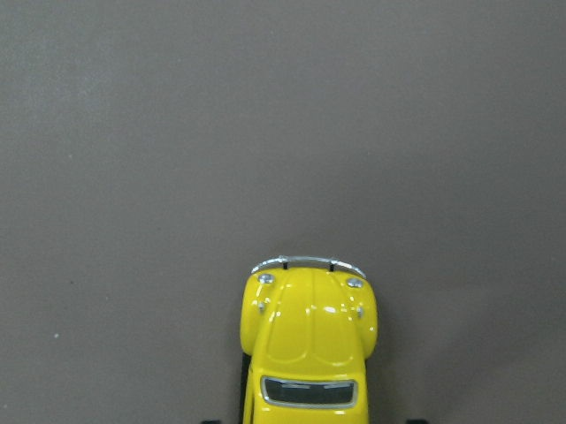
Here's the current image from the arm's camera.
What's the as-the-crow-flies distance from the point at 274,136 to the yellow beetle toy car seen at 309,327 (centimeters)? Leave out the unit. 8.2
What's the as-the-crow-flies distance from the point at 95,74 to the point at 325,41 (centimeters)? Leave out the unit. 10.0
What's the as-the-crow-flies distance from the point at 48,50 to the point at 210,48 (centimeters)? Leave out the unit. 7.0
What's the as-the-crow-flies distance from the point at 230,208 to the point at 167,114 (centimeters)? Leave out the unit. 4.9
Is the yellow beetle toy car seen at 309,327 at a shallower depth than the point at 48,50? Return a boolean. True
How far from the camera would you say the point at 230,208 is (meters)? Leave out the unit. 0.170
